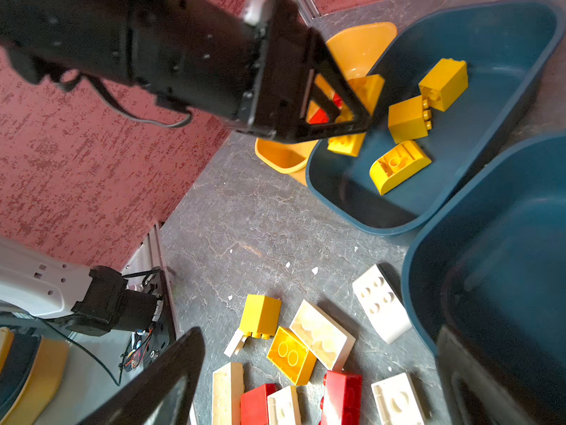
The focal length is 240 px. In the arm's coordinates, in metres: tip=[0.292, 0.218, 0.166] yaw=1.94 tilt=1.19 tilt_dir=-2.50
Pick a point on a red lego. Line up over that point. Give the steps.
Red lego: at (340, 402)
Spot straight below the gripper: (419, 369)
Gap right in the picture: about -0.058 m
Gap up in the picture: about -0.020 m
Picture right, in the arm's axes = (cos(yaw), sin(yaw)) = (cos(1.94), sin(1.94)) = (-0.361, 0.933)
Picture up, in the arm's axes = (-sin(yaw), cos(yaw)) = (-0.933, -0.361)
Move = gap right * picture right + gap up * picture up = -0.058 * (-0.361, 0.933) + (-0.020) * (-0.933, -0.361) = (0.040, -0.047) m
Goal = tip + move = (0.292, 0.218) + (0.040, -0.047) = (0.332, 0.171) m
Length of the move = sqrt(0.040^2 + (-0.047)^2) = 0.062 m
Lined up before moving (within 0.02 m)? 0.062 >= 0.02, so no
